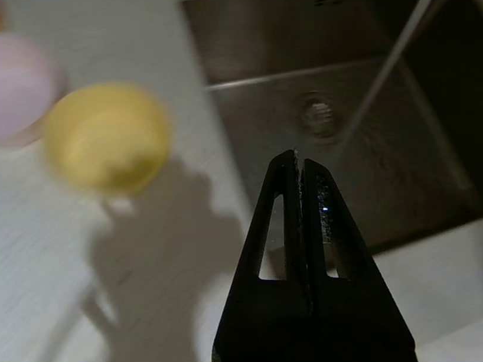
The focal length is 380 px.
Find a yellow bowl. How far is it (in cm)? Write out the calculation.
Position in the image: (106, 128)
Edges: (44, 139), (170, 139)
Apparent size = 170 - 44 = 126 px
Actual size: about 13.0 cm
Distance from the camera = focal length * actual size / apparent size = 380 * 13.0 / 126 = 39.2 cm
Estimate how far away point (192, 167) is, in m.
0.426
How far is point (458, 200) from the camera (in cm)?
72.0
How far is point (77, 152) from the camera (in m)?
0.416
